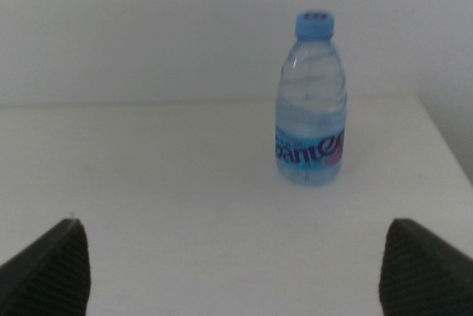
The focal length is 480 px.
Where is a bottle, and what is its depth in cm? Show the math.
Location: (313, 95)
Edges: (306, 184), (317, 11)
Size in the image = sqrt((317 - 306)^2 + (184 - 11)^2) = 173 px
Physical size ≈ 16.2 cm
Depth = focal length * physical size / size in the image = 480 * 16.2 / 173 = 44.9 cm
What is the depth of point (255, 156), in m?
0.52
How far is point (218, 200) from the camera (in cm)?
46.1
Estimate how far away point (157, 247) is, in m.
0.41
